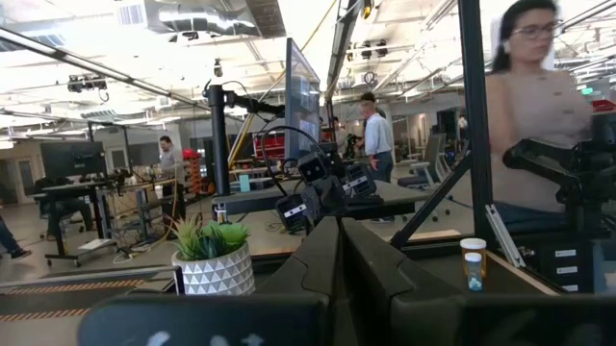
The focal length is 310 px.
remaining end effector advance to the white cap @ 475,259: 30.0 centimetres
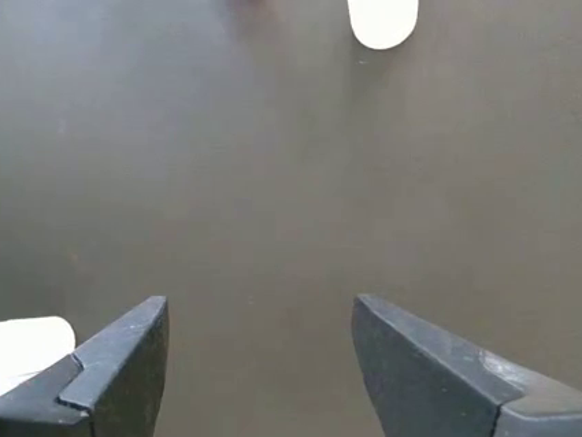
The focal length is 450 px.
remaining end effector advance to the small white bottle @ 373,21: 15.2 centimetres
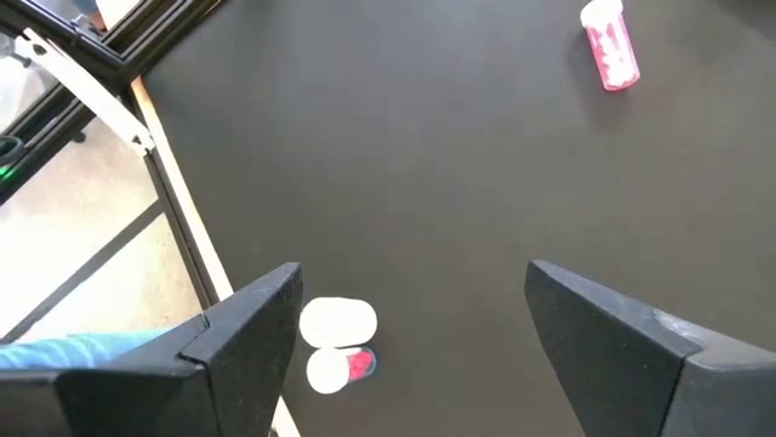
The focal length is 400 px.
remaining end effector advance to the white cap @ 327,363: 10.3 centimetres
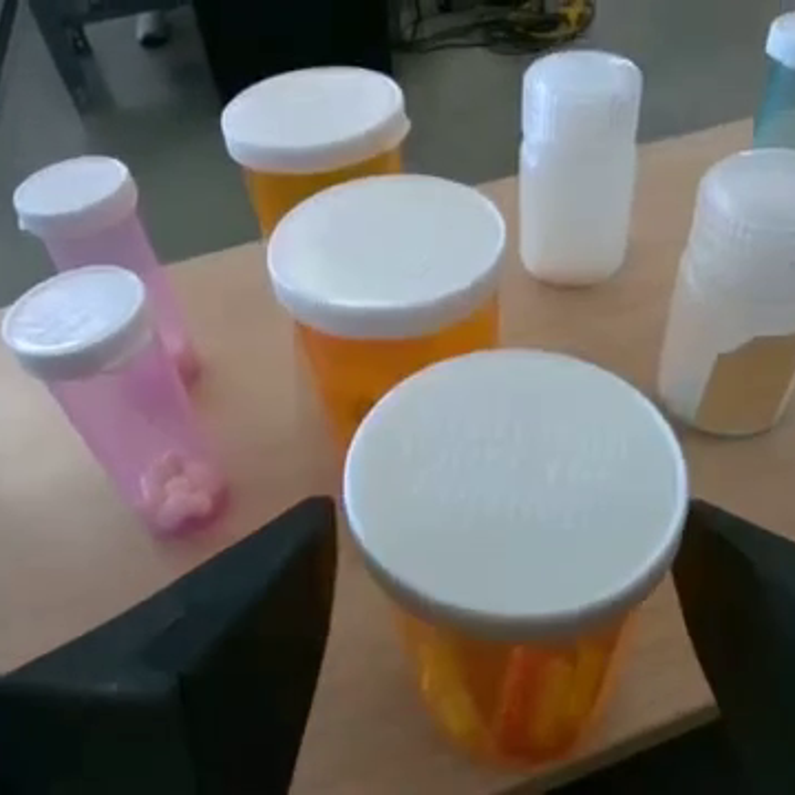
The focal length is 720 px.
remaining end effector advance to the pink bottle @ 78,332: 2.8 centimetres
